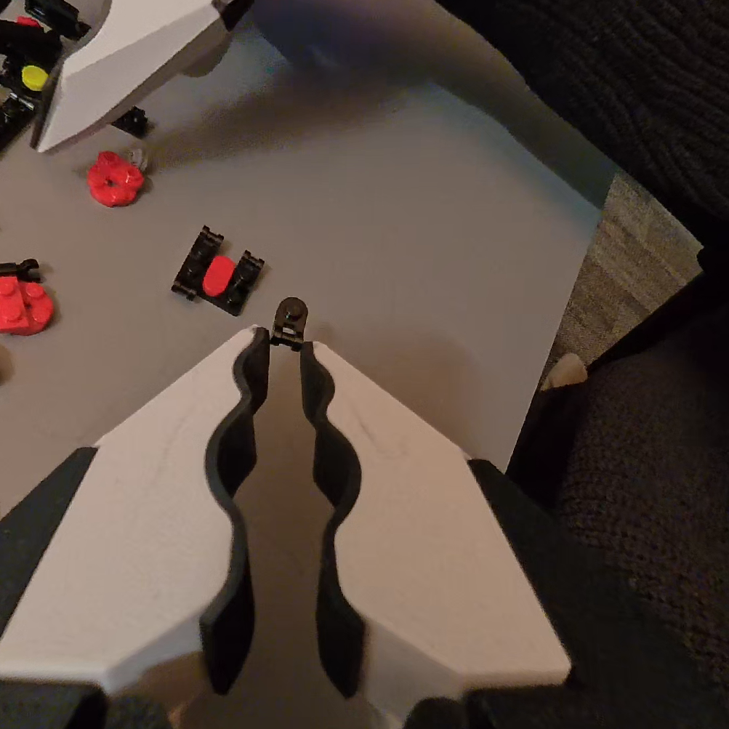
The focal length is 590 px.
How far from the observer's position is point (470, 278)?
0.275 metres

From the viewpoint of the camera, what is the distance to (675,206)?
315 mm

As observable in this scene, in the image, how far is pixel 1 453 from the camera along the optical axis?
0.473 ft

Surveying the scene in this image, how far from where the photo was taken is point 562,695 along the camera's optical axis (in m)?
0.063

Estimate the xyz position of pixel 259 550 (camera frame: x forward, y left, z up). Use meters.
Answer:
(0.173, 0.033, -0.058)

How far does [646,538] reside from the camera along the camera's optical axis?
19.5 centimetres

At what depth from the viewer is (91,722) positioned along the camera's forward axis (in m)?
0.056

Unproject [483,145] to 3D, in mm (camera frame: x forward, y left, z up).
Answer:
(321, -58, 111)

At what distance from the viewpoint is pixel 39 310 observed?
0.159 metres

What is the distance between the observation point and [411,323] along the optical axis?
24.4 cm

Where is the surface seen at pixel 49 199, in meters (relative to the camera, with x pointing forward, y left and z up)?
(0.179, 0.101, 0.052)

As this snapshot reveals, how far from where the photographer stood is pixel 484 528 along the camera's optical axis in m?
0.084
